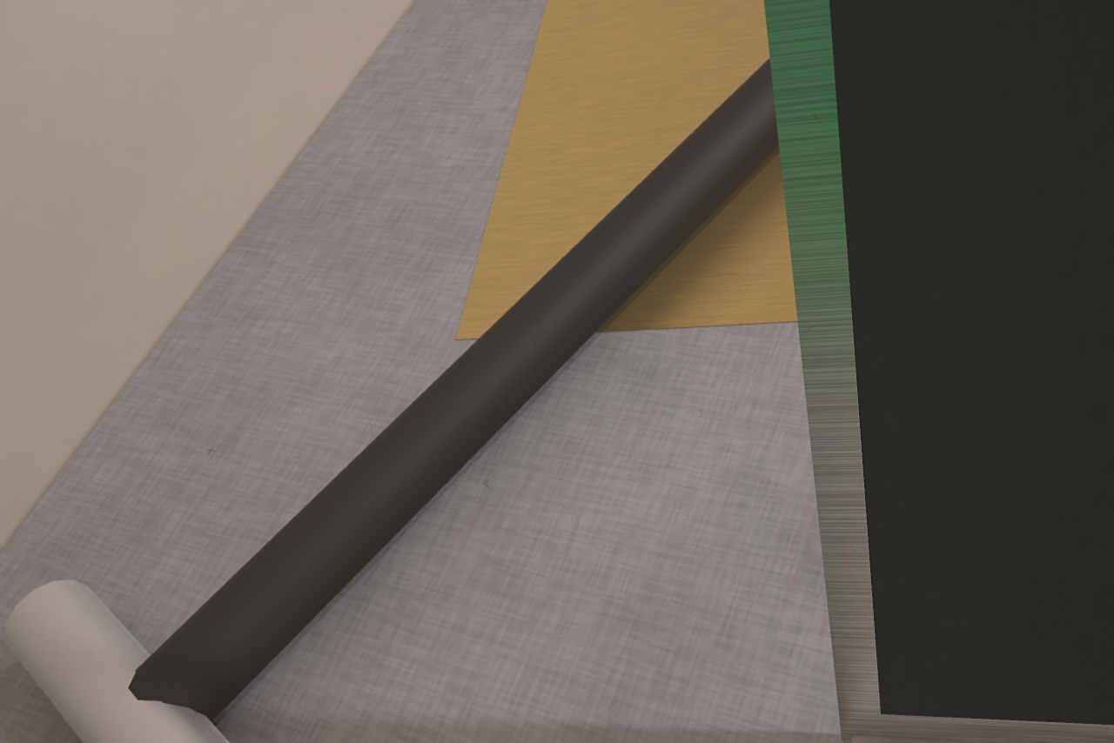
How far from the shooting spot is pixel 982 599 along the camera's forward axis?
22.1 centimetres

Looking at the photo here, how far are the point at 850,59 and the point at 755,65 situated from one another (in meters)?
0.286

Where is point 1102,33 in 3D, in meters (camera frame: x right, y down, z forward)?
(0.074, -0.046, 0.153)

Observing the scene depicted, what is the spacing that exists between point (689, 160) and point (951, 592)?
192 millimetres

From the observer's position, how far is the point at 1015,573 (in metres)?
0.215

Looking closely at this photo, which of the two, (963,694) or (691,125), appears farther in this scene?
(691,125)

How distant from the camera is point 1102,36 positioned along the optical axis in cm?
15.3

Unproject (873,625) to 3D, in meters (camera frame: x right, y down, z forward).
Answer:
(0.065, 0.052, 0.232)

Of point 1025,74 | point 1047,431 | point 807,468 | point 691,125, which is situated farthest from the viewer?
point 691,125

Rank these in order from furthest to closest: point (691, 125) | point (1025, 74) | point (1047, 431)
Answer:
point (691, 125) → point (1047, 431) → point (1025, 74)

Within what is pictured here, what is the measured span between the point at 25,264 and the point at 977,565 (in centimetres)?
37.7

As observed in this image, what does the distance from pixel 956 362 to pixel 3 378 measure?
15.01 inches

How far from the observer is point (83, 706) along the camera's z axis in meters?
0.298

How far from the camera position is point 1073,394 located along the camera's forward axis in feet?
0.617

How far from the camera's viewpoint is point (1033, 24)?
0.506ft

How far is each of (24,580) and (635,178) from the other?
0.816ft

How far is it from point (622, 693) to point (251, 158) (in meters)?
0.359

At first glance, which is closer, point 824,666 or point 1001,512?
point 1001,512

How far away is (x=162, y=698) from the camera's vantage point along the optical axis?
0.966 ft

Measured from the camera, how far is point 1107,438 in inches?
7.56

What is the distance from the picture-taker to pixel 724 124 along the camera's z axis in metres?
0.380

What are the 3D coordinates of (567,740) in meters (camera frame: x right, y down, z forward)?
(0.003, 0.093, 0.284)
